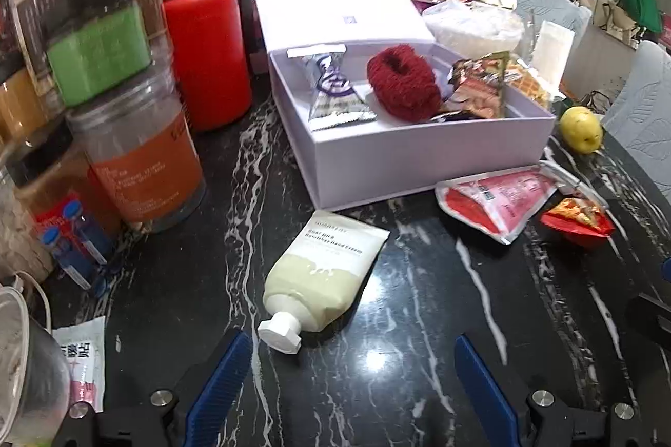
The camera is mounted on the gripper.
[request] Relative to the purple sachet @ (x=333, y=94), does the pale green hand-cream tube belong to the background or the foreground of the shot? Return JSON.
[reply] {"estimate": "the foreground"}
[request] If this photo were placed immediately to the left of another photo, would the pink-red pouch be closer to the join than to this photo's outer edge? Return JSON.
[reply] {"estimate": "yes"}
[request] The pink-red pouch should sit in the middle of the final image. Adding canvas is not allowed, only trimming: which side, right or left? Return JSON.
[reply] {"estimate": "left"}
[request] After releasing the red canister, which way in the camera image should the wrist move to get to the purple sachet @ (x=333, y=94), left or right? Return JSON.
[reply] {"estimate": "right"}
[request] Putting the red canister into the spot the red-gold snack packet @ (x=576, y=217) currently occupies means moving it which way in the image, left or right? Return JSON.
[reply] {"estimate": "right"}
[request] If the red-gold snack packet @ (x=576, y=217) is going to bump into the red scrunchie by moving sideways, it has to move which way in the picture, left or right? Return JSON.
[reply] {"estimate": "left"}
